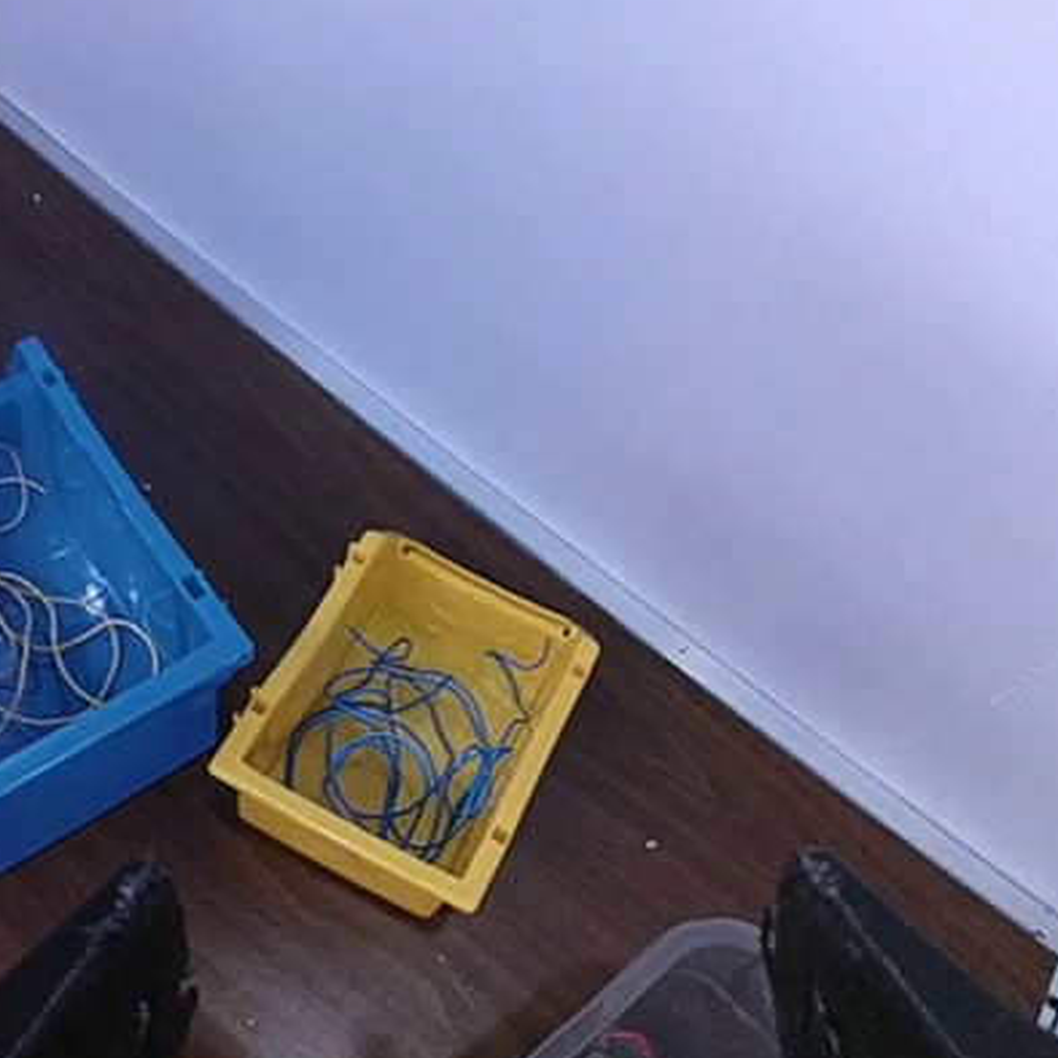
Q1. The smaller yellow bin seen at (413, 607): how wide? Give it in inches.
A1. I'd say 4.6 in.

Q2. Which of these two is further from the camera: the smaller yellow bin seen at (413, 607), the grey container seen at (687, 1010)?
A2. Looks like the smaller yellow bin.

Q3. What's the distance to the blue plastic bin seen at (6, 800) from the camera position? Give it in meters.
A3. It's roughly 0.277 m from the lens.

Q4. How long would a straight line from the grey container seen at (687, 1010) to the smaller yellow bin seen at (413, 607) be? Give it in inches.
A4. About 9.8 in.

